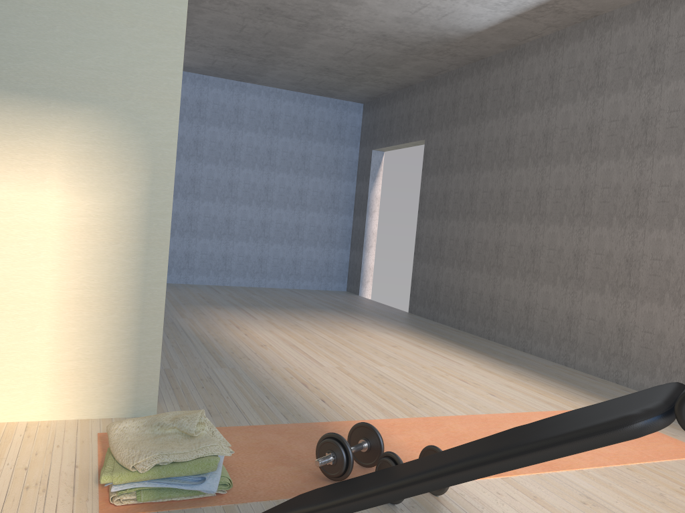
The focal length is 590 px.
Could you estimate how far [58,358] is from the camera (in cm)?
254

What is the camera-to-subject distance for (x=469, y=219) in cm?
604

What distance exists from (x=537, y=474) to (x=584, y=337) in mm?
2375

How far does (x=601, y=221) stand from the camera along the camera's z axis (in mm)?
4477

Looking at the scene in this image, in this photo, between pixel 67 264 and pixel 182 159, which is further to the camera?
pixel 182 159

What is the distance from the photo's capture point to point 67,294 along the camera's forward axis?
8.33ft

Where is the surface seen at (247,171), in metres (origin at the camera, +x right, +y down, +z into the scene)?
(-1.30, -1.16, 8.09)

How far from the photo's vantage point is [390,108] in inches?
309

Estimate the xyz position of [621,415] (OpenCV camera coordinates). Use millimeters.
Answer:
(484, 276, 1031)

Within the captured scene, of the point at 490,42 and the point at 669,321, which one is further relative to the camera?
the point at 490,42

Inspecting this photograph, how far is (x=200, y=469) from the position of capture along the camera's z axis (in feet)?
6.30

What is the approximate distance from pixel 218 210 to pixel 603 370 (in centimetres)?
530

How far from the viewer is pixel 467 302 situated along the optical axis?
5.98 metres

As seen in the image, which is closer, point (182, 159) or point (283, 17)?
point (283, 17)

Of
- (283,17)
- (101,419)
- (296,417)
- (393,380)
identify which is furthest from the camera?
(283,17)

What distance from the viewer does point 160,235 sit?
2.66 metres

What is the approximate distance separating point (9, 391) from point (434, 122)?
5.39 meters

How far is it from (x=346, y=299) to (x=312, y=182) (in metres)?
1.82

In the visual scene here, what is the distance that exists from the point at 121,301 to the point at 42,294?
315mm

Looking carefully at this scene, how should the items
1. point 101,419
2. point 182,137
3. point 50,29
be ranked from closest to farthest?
point 50,29
point 101,419
point 182,137

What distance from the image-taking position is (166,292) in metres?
6.88

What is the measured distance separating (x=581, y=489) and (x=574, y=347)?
2476 mm

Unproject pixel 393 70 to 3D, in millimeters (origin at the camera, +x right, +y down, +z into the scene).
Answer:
(581, -2114, 6730)
